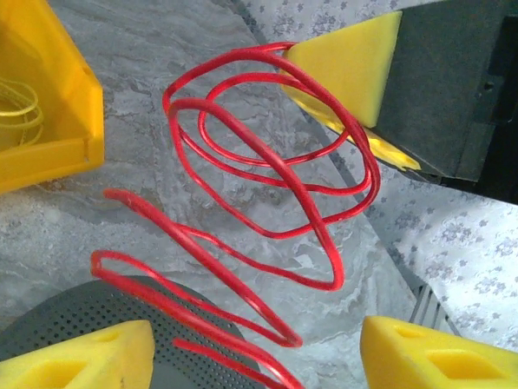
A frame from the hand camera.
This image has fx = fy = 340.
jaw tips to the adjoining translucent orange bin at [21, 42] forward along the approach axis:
24.8 centimeters
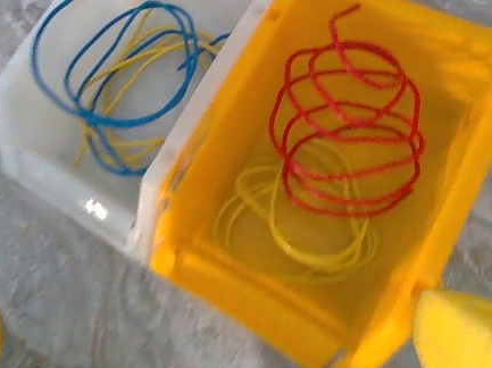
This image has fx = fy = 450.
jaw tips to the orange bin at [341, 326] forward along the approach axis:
9.6 centimeters
